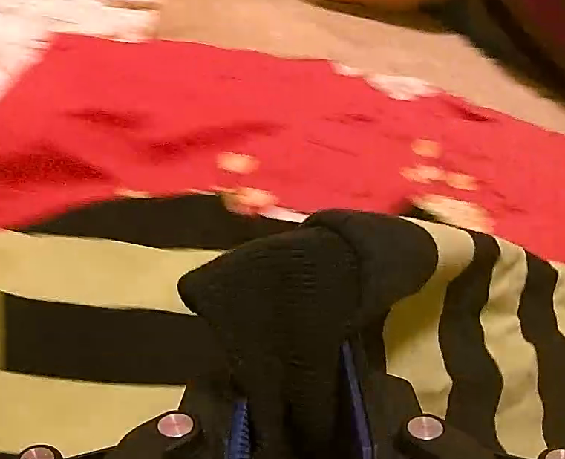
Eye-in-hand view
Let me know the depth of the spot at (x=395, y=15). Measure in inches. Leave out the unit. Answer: 29.0
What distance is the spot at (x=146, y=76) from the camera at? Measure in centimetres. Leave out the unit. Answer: 35.9
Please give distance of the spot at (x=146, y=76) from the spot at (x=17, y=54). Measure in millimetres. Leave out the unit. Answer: 152
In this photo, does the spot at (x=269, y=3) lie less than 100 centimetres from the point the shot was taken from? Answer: Yes.
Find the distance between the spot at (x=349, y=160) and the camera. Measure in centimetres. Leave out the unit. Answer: 37.0
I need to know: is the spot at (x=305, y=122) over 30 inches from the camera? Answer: No.
